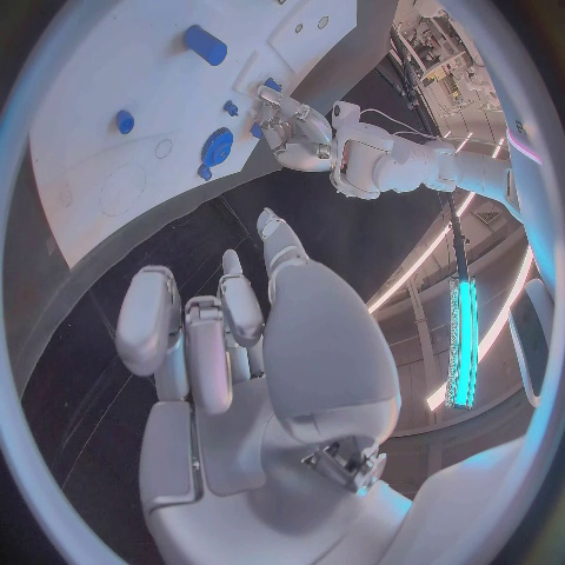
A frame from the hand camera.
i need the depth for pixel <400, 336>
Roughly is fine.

210cm.

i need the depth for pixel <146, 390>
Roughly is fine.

47cm.

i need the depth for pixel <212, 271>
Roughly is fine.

87cm.

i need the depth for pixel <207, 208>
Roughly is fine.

83cm.

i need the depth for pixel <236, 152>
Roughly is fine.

30cm.

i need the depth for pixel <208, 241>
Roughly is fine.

85cm.

